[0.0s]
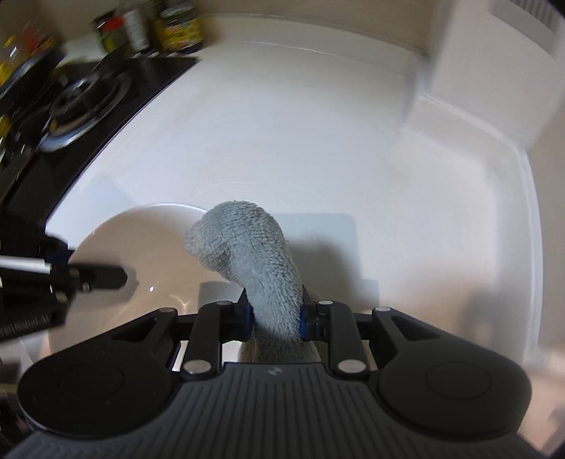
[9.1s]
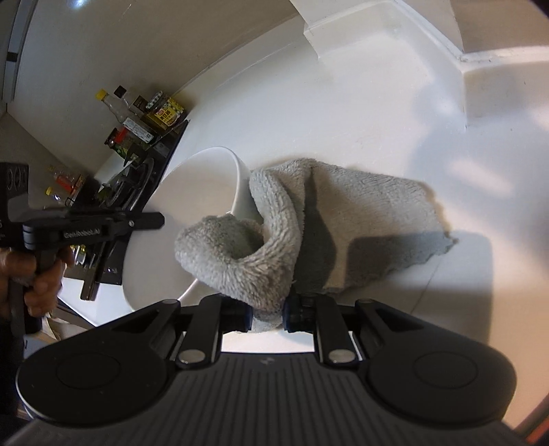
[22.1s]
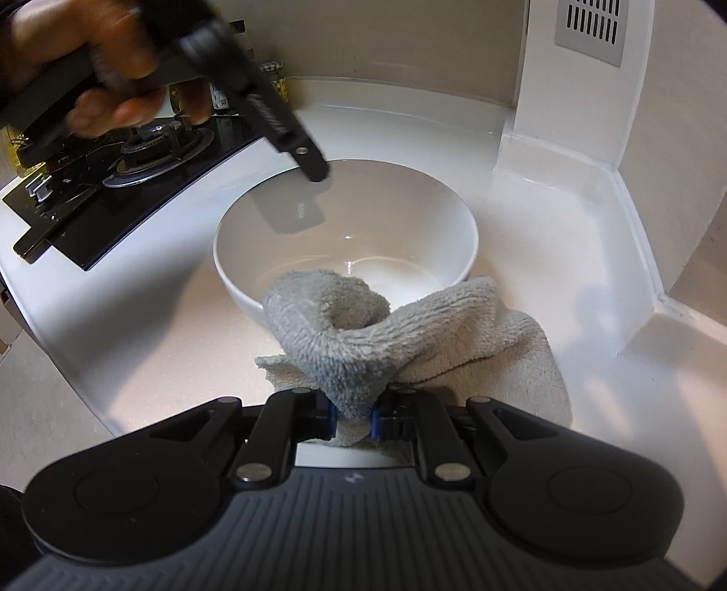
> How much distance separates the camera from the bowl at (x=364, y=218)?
9.4 inches
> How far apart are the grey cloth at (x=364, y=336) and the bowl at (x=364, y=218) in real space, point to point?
6.3 inches
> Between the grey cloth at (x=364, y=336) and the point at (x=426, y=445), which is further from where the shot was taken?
the grey cloth at (x=364, y=336)
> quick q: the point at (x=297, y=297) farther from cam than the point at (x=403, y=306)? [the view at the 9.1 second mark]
no
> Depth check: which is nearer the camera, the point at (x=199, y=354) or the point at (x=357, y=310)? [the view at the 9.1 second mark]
the point at (x=199, y=354)
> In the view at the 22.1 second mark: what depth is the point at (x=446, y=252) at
8.2 inches
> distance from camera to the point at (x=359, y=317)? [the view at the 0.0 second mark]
3.6 inches
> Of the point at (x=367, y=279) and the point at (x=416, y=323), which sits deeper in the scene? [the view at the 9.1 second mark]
the point at (x=367, y=279)
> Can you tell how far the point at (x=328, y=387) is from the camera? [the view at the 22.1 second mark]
3.9 inches
